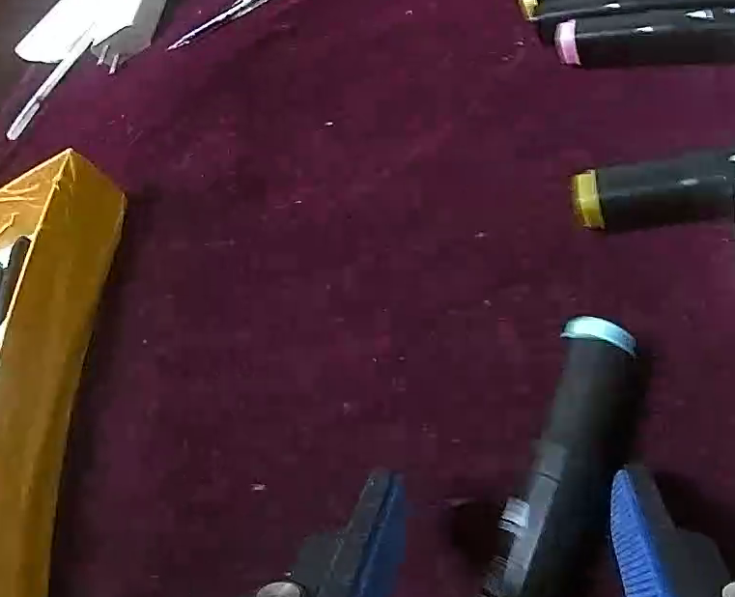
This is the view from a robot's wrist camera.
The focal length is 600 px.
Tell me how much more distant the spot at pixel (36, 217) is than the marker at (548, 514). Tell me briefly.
Around 0.182 m, I think.
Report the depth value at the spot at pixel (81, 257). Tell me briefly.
Maybe 0.238 m.
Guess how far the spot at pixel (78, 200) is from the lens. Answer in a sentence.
I'd say 0.241 m.
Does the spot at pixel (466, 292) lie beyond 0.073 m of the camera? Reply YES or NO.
YES
